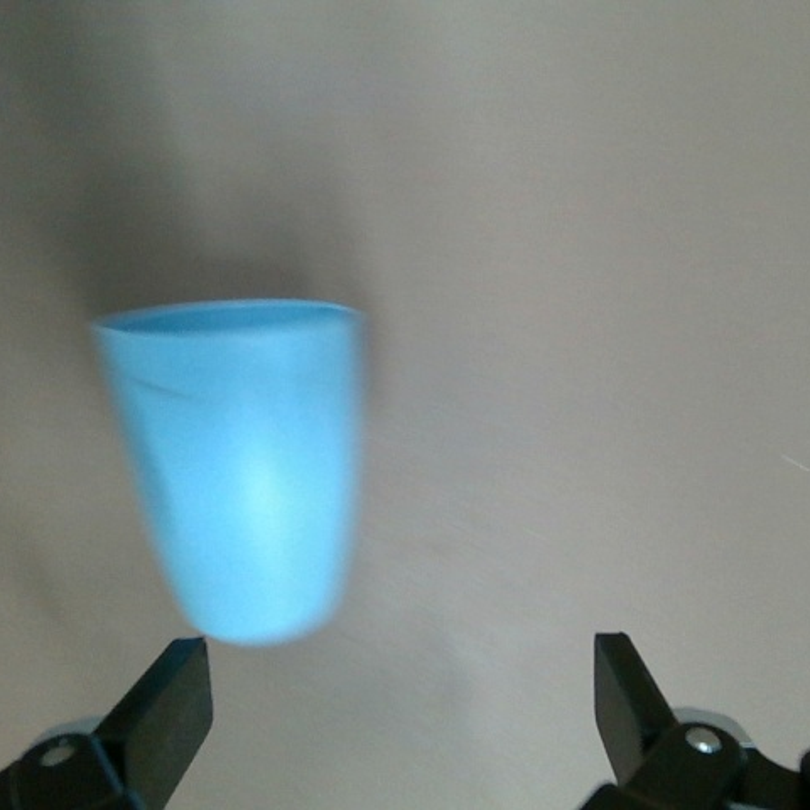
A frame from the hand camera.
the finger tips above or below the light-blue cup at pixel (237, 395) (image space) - Below
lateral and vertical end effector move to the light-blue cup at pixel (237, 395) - Left by 52 mm, then up by 59 mm
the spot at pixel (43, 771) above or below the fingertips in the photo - Below
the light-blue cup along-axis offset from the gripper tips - 41 mm
